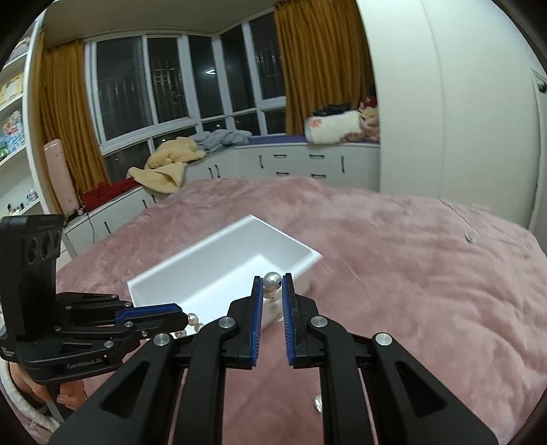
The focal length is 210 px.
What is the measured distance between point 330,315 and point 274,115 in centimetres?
244.9

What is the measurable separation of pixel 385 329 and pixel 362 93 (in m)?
1.893

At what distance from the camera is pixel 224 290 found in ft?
1.336

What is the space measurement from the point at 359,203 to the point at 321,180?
1.109 m

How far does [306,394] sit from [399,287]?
26.5cm

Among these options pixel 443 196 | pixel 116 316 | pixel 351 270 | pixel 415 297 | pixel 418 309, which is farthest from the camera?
pixel 443 196

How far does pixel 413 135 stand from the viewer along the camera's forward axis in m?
0.883

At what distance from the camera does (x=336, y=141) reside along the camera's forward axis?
1.439m

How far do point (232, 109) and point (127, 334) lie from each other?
3040 millimetres

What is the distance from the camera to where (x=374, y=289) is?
363 mm

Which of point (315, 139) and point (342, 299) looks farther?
point (315, 139)

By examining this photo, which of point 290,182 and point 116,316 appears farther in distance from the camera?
point 290,182

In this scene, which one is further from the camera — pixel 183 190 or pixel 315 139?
pixel 315 139

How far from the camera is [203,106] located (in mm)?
2266

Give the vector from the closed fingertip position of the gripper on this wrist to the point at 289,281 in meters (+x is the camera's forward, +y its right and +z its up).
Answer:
(-0.013, 0.008, 0.006)

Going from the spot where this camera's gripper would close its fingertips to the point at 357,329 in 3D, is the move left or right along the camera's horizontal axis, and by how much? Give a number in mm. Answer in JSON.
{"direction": "right", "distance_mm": 137}

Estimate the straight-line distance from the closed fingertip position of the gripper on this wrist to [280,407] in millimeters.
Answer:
228

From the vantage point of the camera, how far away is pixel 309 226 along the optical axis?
0.557 meters

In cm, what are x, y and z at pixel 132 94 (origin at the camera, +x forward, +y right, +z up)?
(146.3, -145.5, 136.6)

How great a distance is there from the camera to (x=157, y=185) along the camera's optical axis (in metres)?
1.385

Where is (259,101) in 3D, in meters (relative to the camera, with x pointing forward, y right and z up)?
(2.227, -0.176, 1.538)

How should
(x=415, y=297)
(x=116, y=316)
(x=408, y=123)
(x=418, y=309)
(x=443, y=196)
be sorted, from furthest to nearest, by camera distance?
(x=443, y=196) → (x=408, y=123) → (x=415, y=297) → (x=418, y=309) → (x=116, y=316)

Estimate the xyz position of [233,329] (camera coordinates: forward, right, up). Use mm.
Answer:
(75, -16, -40)

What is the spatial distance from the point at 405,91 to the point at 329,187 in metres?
0.739

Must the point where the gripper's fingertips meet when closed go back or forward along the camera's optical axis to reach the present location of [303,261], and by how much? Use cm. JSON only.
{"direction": "forward", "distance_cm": 19.3}

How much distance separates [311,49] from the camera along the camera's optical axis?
1.490m

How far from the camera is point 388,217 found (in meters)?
0.549
